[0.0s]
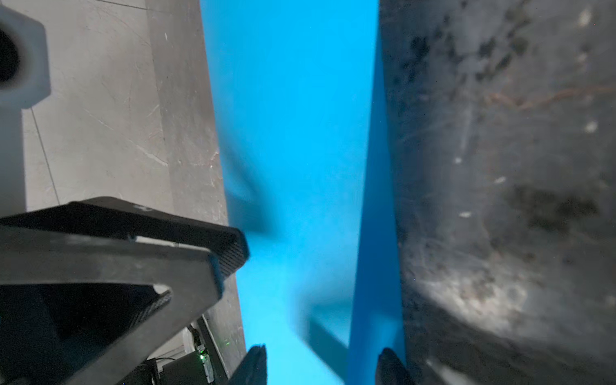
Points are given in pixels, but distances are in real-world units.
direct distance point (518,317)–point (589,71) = 4.9 cm
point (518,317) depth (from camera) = 6.1 cm
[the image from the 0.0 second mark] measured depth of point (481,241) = 6.6 cm
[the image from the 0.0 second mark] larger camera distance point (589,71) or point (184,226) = Point (184,226)
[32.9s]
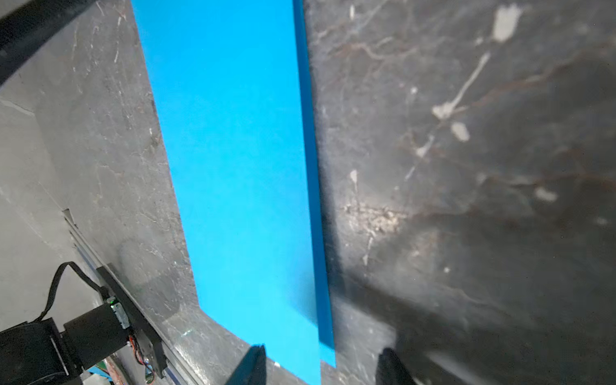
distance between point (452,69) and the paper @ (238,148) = 8.1 cm
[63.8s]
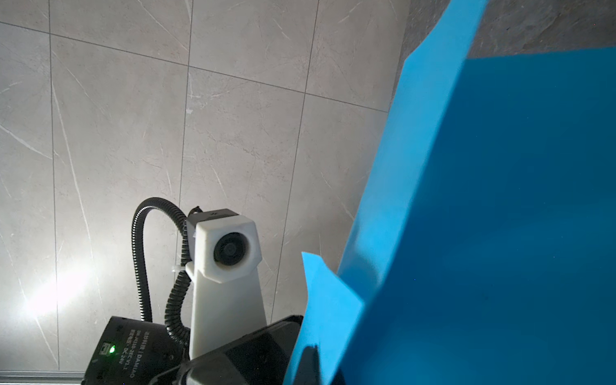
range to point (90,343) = 71.8 cm
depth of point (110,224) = 67.0 cm
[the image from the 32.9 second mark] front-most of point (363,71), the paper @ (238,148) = Point (363,71)
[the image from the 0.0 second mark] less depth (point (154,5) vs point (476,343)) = Point (476,343)
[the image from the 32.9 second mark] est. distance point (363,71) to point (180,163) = 11.4 cm
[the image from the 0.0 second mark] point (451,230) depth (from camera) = 7.2 cm
